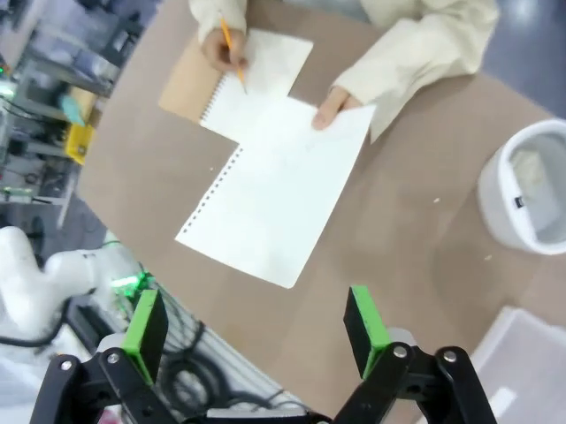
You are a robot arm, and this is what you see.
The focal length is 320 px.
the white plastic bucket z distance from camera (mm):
341
